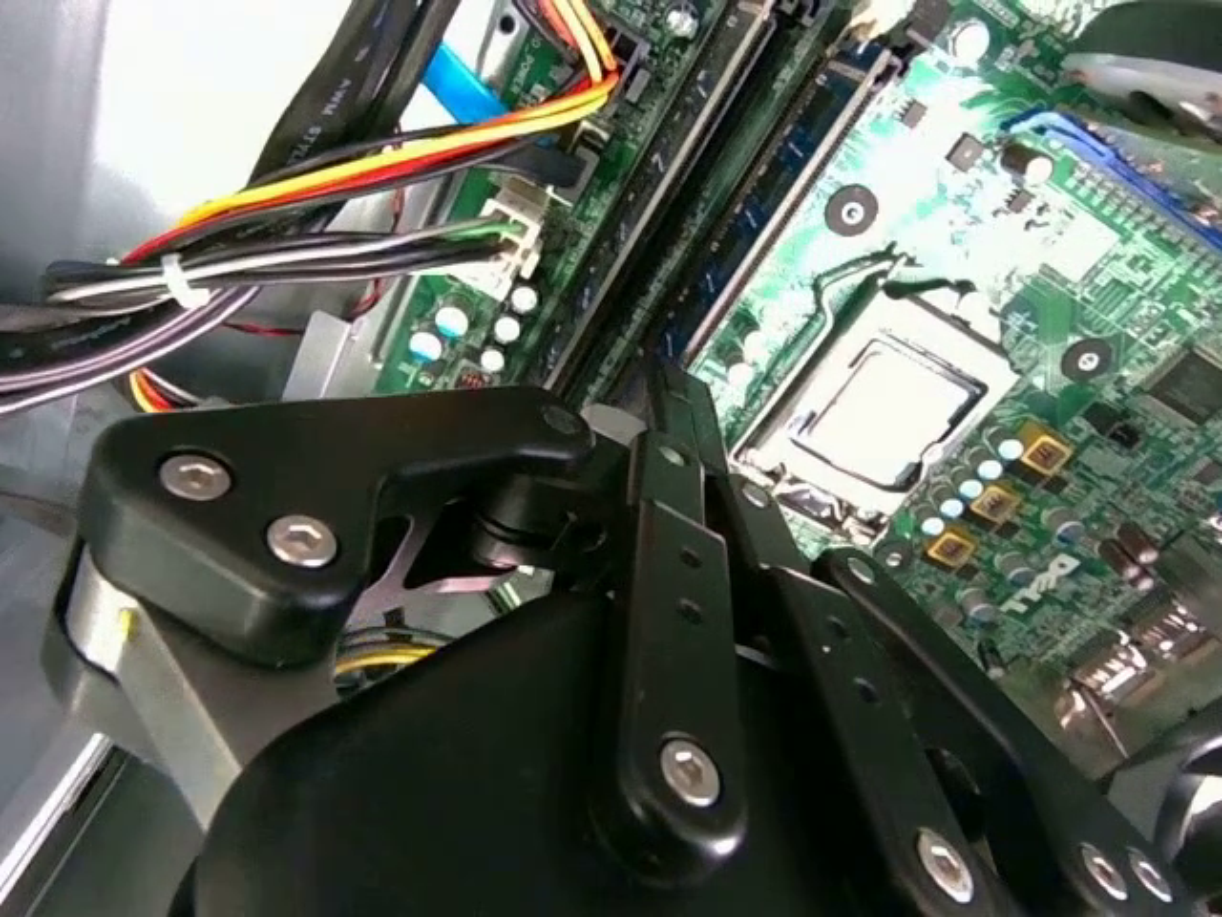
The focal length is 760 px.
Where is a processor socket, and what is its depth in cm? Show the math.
Location: (902, 381)
Opposite edges: (795, 508), (953, 316)
Apparent size = sqrt((953 - 795)^2 + (508 - 316)^2) = 249 px
Physical size: about 6.5 cm
Distance from the camera = focal length * physical size / apparent size = 760 * 6.5 / 249 = 19.8 cm
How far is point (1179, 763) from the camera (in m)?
0.187
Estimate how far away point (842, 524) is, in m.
0.214
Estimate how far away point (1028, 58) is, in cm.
15.2
